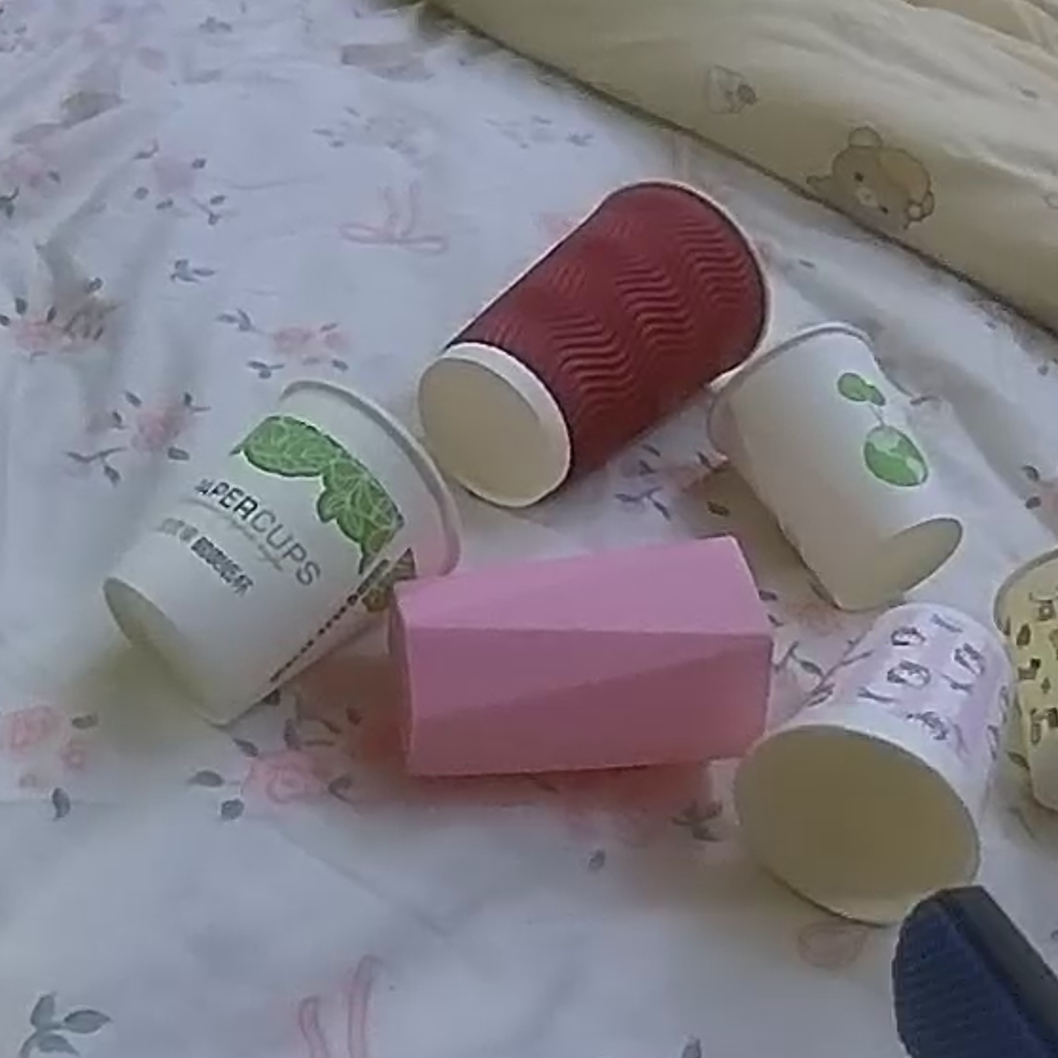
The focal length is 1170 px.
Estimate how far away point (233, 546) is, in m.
0.300
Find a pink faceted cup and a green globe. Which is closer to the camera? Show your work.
Pink faceted cup: at (581, 661), depth ≈ 29.8 cm
Green globe: at (846, 458), depth ≈ 36.3 cm
Compare the depths: 29.8 < 36.3
Closer: pink faceted cup
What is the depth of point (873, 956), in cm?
28.9
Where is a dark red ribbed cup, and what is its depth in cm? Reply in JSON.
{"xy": [595, 339], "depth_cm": 38.8}
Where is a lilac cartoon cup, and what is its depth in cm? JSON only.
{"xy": [882, 752], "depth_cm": 26.6}
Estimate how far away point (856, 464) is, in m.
0.361
